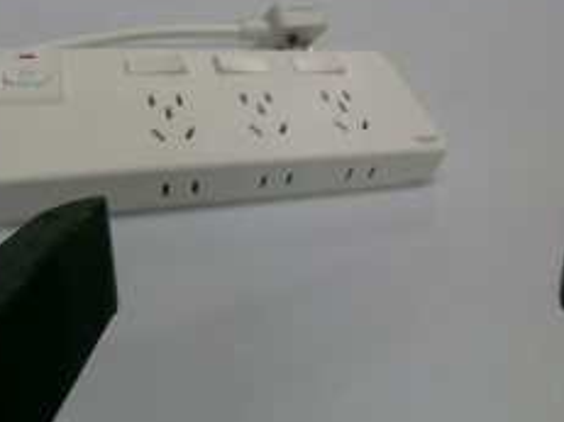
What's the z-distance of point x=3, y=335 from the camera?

~66 mm

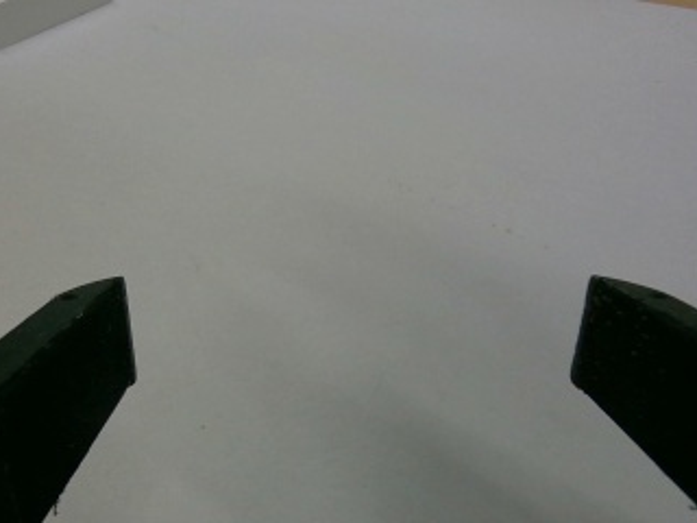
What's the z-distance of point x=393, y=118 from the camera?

~231 mm

